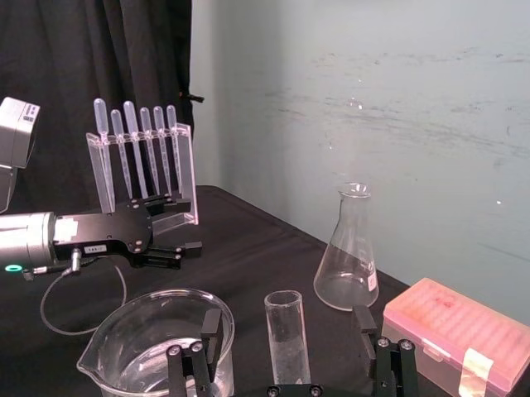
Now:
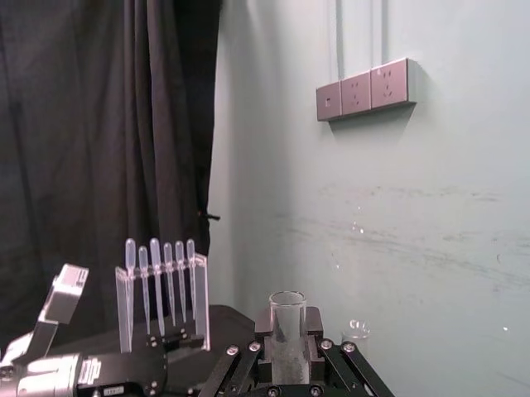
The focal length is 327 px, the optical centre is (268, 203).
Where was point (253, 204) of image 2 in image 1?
[240, 83]
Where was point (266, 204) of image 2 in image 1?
[254, 82]
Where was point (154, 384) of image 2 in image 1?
[138, 242]
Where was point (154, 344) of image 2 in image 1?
[136, 206]
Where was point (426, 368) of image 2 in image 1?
[411, 243]
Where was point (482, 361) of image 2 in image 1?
[468, 234]
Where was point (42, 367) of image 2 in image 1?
[8, 224]
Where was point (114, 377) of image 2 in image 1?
[94, 235]
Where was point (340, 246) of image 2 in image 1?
[335, 124]
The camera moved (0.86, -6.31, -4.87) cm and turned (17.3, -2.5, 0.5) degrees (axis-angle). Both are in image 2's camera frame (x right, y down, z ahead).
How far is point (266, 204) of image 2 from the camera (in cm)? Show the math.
Same point in image 1: (254, 82)
Lens distortion: small
Corrected for the turn = (254, 82) rotated by (-17.3, 2.5, -0.5) degrees = (268, 186)
Disparity in y = 186 - 204 = -18 px
Pixels from centre = 186 - 203 = -17 px
Depth = (focal length * move down - pixels from centre * move ahead) / disparity = (327 * (-6.31) - (-17) * (-4.87)) / (-18) = (-2063.37 - 82.79) / (-18) = -2146.16 / (-18) = 119.2 cm
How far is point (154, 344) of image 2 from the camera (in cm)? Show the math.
Same point in image 1: (136, 206)
Lens distortion: small
Corrected for the turn = (136, 206) rotated by (-17.3, 2.5, -0.5) degrees = (147, 308)
Disparity in y = 308 - 344 = -36 px
Pixels from centre = 308 - 203 = 105 px
Depth = (focal length * move down - pixels from centre * move ahead) / disparity = (327 * (-6.31) - 105 * (-4.87)) / (-36) = (-2063.37 - (-511.35)) / (-36) = -1552.02 / (-36) = 43.1 cm
